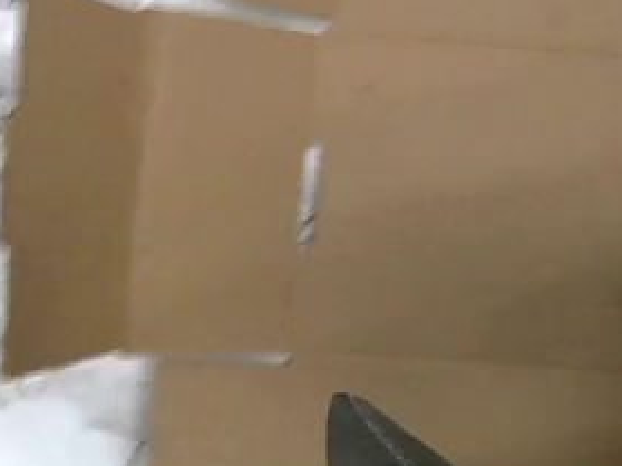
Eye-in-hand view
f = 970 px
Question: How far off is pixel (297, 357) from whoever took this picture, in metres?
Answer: I'd estimate 0.276 metres.

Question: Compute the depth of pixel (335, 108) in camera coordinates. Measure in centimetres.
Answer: Depth: 27.4 centimetres.

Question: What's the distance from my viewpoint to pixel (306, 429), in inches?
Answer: 11.0 inches or so.

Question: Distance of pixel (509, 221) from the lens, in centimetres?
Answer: The camera is 28.3 centimetres from pixel (509, 221).

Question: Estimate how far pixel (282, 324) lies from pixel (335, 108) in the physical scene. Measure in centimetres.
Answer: Looks like 6.2 centimetres.

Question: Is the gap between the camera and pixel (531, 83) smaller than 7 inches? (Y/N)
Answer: N

